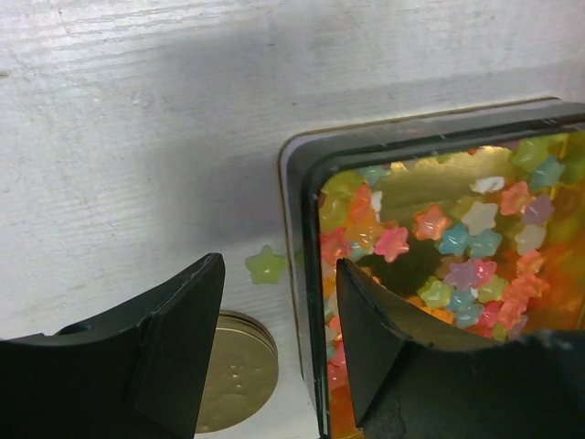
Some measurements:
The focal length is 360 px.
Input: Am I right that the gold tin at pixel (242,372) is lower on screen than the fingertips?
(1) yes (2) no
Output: 1
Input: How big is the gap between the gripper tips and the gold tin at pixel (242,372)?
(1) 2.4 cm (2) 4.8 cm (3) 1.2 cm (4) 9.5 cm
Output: 4
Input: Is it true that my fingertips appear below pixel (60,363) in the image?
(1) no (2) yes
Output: 1
